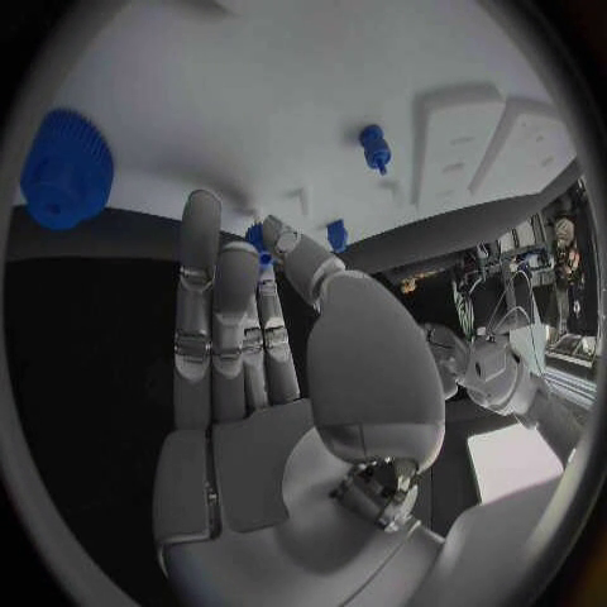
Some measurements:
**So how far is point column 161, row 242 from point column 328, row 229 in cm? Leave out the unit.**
17.2

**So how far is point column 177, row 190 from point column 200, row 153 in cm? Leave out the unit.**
2.9

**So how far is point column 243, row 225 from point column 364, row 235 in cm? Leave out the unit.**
15.8

